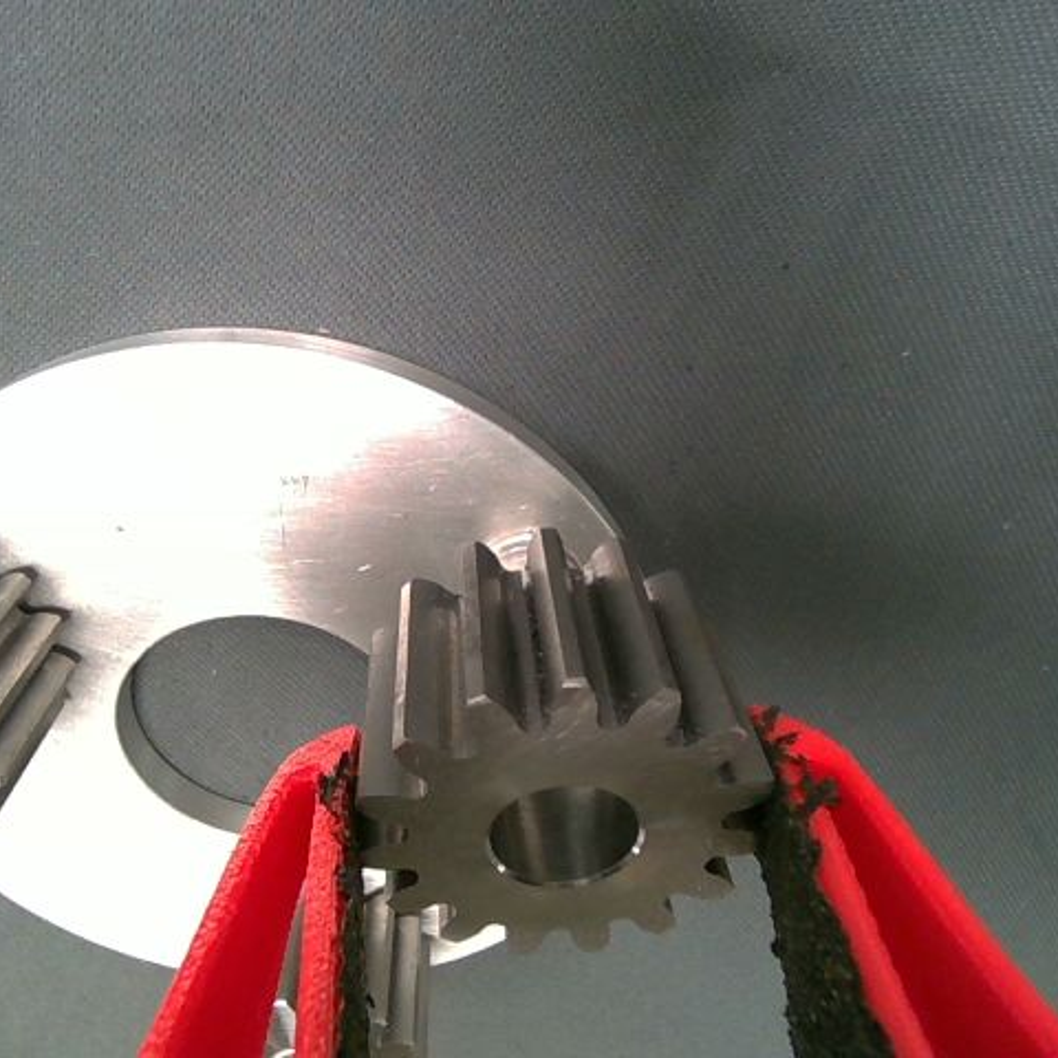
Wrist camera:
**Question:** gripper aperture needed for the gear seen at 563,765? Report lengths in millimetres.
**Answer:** 39

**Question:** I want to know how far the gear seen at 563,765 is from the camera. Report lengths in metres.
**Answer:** 0.078

